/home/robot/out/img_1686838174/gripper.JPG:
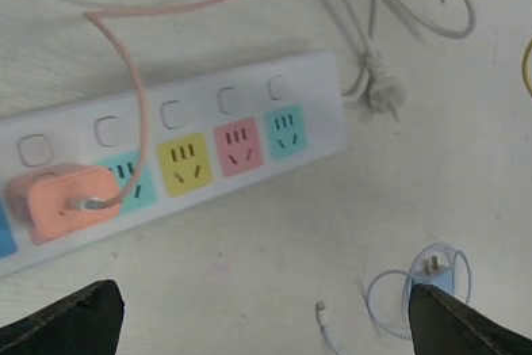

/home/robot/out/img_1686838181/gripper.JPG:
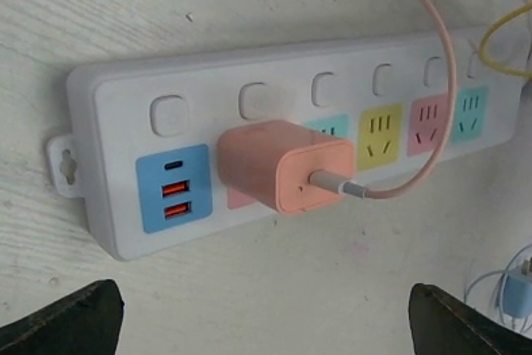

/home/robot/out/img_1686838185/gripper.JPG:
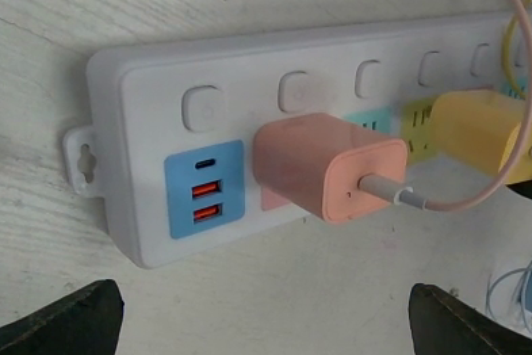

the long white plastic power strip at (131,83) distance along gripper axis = 2.4 inches
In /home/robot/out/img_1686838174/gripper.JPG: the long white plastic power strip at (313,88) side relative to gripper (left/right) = right
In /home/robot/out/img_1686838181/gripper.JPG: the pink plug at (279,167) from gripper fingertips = 2.7 inches
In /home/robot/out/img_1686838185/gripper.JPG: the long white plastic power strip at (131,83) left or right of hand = left
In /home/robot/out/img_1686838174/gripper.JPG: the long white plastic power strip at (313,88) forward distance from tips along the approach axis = 9.8 inches
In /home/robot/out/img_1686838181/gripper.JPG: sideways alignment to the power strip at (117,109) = left 2.2 inches
